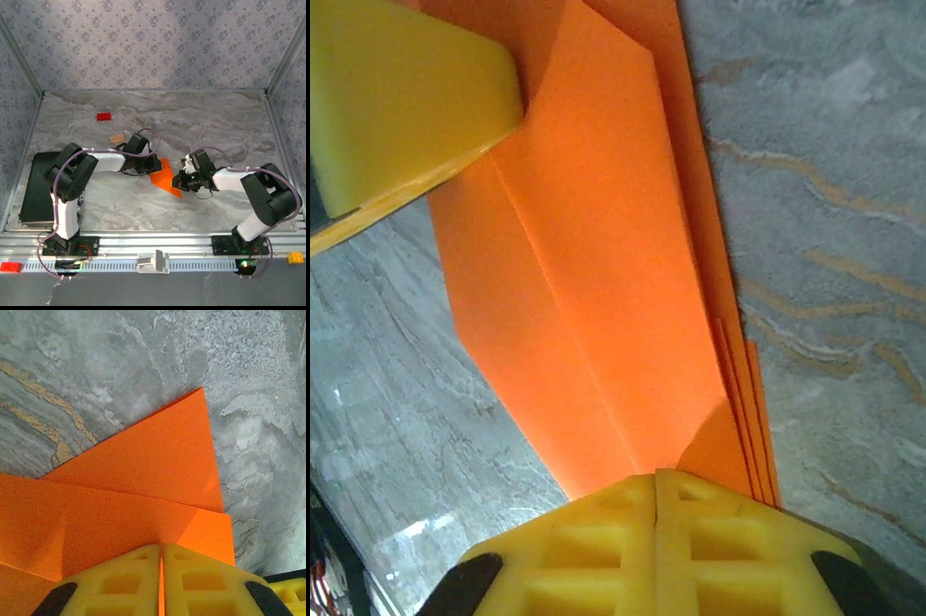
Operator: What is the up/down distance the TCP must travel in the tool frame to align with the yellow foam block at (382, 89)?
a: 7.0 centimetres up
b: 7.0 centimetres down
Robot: a: 7.0 centimetres up
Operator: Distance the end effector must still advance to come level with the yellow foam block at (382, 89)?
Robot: 1.5 centimetres.
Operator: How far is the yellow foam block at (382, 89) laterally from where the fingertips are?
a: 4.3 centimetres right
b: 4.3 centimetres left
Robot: b: 4.3 centimetres left
